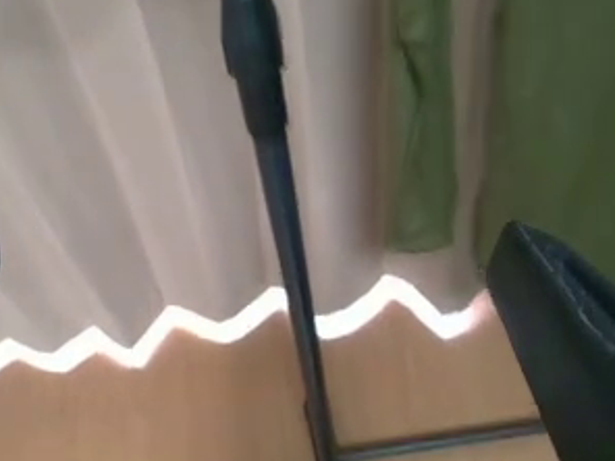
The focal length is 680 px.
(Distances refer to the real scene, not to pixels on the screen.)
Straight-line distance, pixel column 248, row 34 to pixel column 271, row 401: 76.5 centimetres.
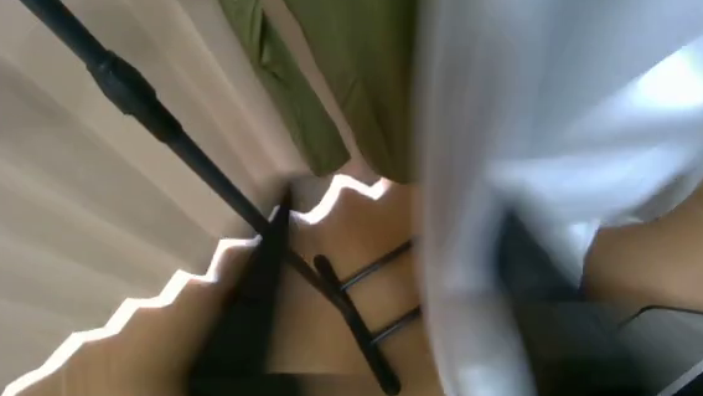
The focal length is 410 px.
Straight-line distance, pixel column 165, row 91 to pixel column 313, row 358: 64.4 centimetres.
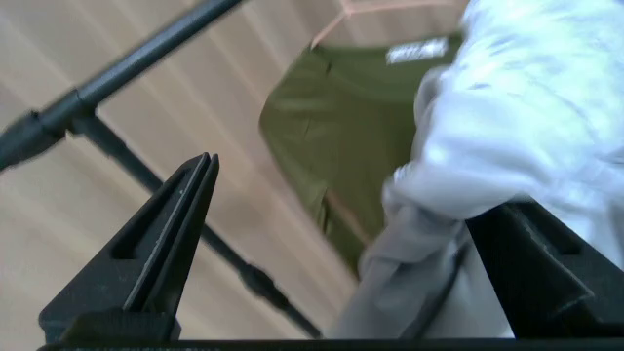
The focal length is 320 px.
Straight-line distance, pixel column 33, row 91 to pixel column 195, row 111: 25.8 centimetres.
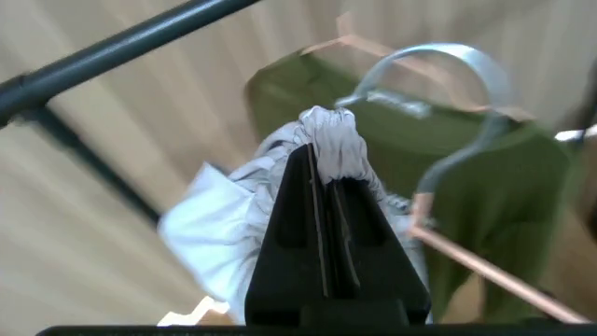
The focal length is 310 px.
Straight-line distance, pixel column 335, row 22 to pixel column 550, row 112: 77.6 centimetres.
